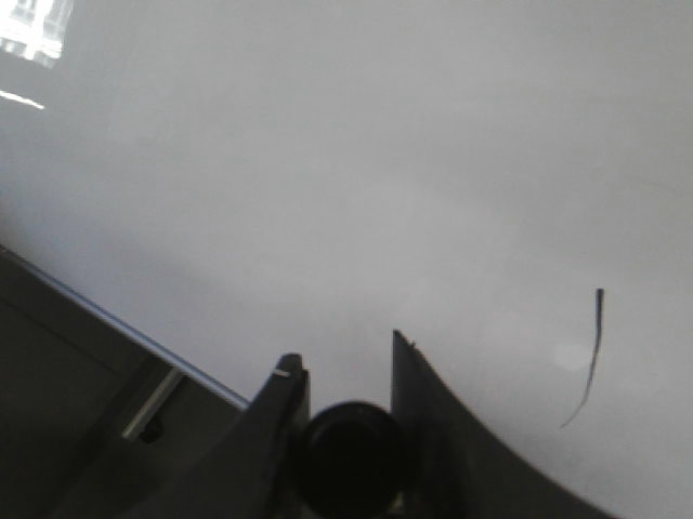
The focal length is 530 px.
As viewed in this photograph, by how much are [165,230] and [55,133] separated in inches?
5.90

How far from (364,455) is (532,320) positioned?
0.226m

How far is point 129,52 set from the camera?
405mm

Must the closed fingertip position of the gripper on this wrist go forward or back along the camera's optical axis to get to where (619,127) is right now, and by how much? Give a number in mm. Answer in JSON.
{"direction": "forward", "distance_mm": 120}

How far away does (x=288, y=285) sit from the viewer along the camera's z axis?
1.328 ft

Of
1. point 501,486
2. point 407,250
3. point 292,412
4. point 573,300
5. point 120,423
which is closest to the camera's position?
point 501,486

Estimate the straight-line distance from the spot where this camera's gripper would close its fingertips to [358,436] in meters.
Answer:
0.026

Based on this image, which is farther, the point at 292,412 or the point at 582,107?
the point at 582,107

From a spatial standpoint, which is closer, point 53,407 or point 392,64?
point 392,64

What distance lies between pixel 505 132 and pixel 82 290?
520 mm

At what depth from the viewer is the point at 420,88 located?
28.4 cm

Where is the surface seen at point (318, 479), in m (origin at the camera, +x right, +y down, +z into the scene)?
(-0.003, 0.030, 0.069)

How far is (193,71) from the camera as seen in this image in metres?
0.377

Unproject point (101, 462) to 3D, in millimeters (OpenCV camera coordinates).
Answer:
(-552, 492, 1228)

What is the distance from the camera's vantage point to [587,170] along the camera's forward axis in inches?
9.88

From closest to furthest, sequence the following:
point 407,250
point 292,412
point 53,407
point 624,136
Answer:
point 292,412 < point 624,136 < point 407,250 < point 53,407

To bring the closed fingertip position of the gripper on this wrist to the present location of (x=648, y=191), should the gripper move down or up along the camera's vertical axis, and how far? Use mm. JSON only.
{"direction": "up", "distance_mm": 56}

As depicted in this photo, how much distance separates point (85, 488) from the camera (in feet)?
3.935

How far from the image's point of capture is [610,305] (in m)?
0.265

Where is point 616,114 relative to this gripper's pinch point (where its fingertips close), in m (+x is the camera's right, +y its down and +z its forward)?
(0.117, -0.090, 0.119)

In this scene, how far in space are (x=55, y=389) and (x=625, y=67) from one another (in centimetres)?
114.3

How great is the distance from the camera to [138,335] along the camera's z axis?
0.574 m

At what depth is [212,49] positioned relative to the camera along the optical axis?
0.358 m

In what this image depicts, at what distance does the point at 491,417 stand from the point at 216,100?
0.919 ft

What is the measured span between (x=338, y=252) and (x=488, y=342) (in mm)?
113

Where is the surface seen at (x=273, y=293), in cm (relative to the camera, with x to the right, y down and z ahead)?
(-5.5, 3.7, 41.8)
